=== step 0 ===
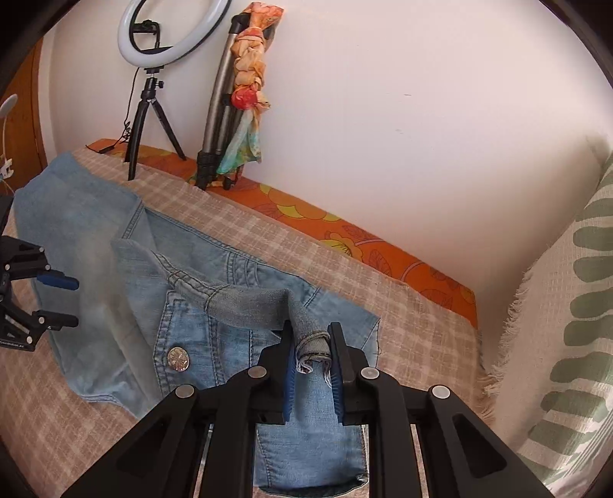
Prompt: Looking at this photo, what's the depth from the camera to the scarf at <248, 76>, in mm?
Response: 245

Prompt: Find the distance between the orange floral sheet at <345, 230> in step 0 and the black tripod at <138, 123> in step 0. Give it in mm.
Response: 461

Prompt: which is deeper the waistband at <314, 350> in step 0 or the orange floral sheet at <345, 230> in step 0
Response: orange floral sheet

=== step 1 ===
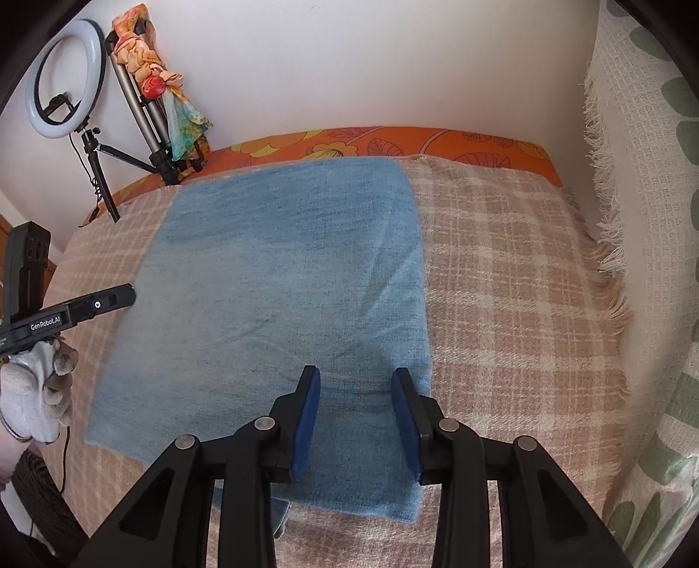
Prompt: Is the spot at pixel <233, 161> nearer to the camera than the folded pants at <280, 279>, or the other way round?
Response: folded pants at <280, 279>

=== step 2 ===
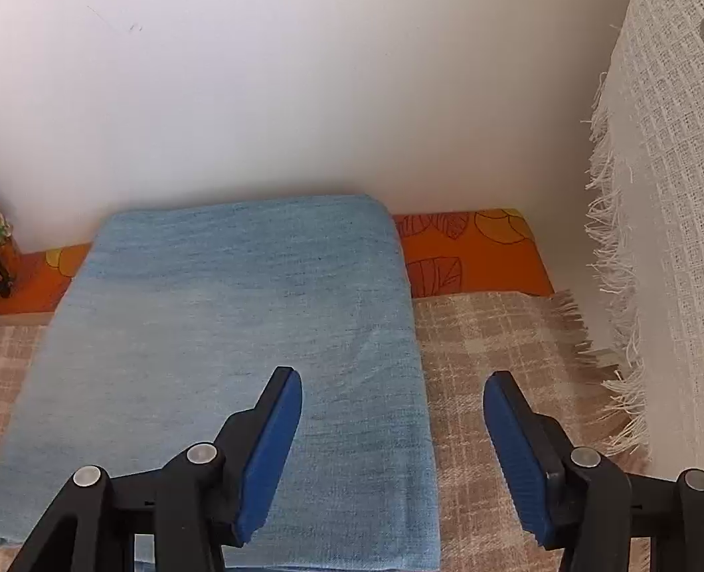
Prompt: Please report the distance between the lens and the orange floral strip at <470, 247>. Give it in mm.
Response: 314

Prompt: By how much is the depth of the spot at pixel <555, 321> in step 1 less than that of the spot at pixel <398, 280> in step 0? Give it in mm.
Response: 228

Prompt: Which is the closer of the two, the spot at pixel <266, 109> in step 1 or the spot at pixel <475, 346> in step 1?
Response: spot at pixel <475, 346> in step 1

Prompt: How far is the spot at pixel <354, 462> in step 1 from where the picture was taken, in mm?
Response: 109

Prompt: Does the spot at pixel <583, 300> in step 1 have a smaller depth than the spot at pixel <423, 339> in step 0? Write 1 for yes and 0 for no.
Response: 1

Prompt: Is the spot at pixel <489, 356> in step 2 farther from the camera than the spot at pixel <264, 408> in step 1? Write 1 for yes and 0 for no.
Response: 1

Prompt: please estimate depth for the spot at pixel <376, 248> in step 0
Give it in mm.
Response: 417

